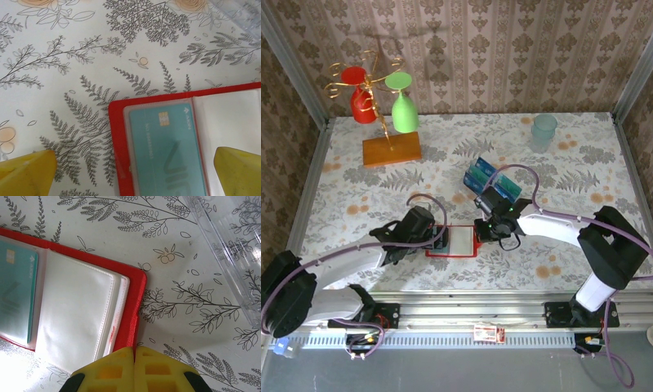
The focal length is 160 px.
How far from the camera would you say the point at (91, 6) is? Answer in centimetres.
14.6 cm
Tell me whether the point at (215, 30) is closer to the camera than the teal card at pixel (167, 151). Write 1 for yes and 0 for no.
0
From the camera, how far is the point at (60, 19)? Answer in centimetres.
14.0 cm
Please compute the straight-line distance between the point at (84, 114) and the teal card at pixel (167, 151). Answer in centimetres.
7.3 cm
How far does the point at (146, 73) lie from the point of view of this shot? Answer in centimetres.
14.4 cm
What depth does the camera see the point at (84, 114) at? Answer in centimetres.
13.1 cm
